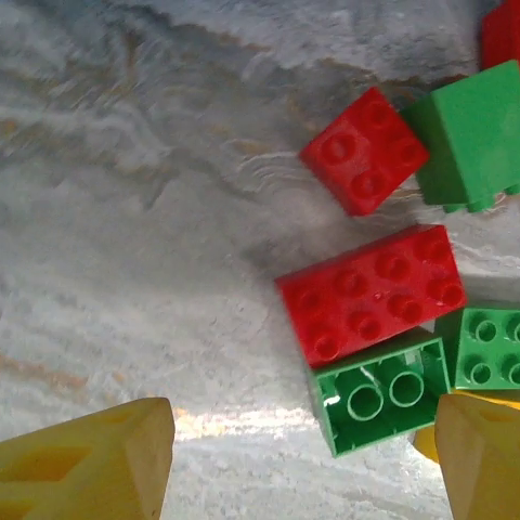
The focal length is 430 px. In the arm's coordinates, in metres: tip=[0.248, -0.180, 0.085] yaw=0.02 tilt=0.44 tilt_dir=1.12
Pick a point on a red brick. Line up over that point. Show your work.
Red brick: pixel (369, 293)
Where the gripper would land: (263, 341)
Offset right in the picture ≈ 0.034 m
Offset up in the picture ≈ 0.020 m
Picture right, in the arm's axes = (cos(yaw), sin(yaw)) = (cos(0.02), sin(0.02)) = (1.000, 0.020)
Picture up, in the arm's axes = (-sin(yaw), cos(yaw)) = (-0.020, 1.000)
Move = offset right × picture right + offset up × picture up = 0.034 × (1.000, 0.020) + 0.020 × (-0.020, 1.000) = (0.034, 0.021) m
Target = tip + move = (0.248, -0.180) + (0.034, 0.021) = (0.282, -0.159) m
Distance to move = √(0.034² + 0.021²) = 0.040 m
Lined up to begin with (within 0.02 m)? 0.040 ≥ 0.02, so no
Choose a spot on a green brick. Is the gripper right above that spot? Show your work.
Green brick: pixel (381, 393)
Where the gripper would land: (263, 341)
Offset right in the picture ≈ 0.043 m
Offset up in the picture ≈ -0.019 m
Picture right, in the arm's axes = (cos(yaw), sin(yaw)) = (cos(0.02), sin(0.02)) = (1.000, 0.020)
Picture up, in the arm's axes = (-sin(yaw), cos(yaw)) = (-0.020, 1.000)
Move = offset right × picture right + offset up × picture up = 0.043 × (1.000, 0.020) + (-0.019) × (-0.020, 1.000) = (0.043, -0.018) m
Target = tip + move = (0.248, -0.180) + (0.043, -0.018) = (0.291, -0.198) m
Distance to move = √(0.043² + (-0.018)²) = 0.047 m
Lined up (within 0.02 m)? 0.047 ≥ 0.02, so no
